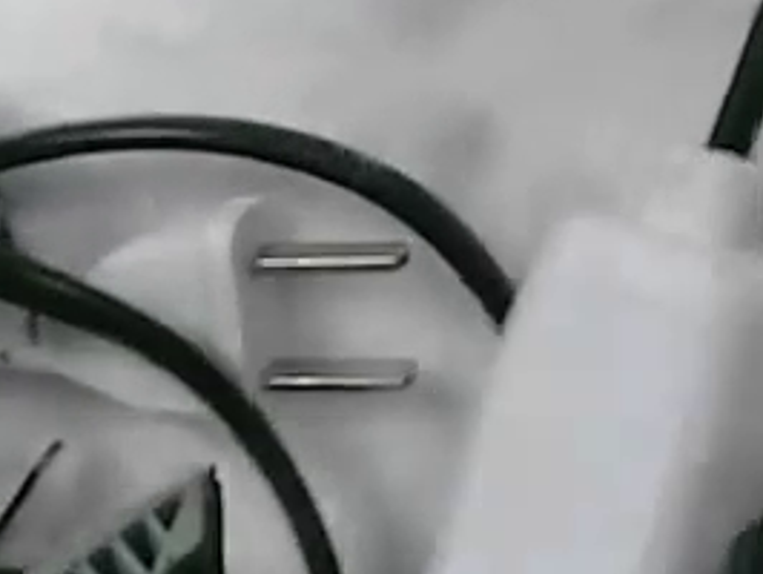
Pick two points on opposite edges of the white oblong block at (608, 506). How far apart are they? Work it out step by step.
True size ≈ 2.5 cm
Edges: (466, 449), (729, 554)
Size in pixels = √((729 − 466)² + (554 − 449)²) = 283 px
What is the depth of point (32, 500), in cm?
14.1
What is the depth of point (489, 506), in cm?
10.8
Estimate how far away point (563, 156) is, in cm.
12.1
